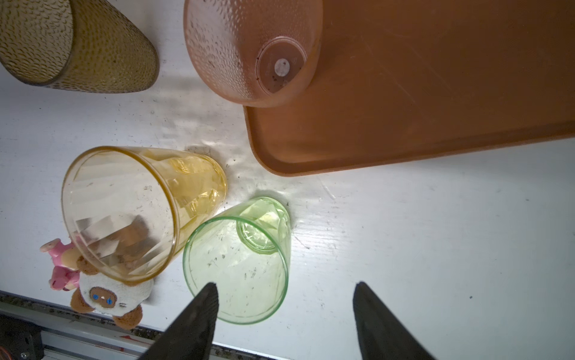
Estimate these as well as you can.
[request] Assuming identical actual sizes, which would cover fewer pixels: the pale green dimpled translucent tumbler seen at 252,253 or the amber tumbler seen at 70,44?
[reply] The pale green dimpled translucent tumbler
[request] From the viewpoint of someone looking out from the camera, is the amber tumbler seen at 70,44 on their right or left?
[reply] Left
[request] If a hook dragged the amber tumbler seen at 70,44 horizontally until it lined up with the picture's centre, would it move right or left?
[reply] Right
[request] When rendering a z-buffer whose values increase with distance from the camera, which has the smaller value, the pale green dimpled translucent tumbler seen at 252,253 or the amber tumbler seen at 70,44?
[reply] The amber tumbler
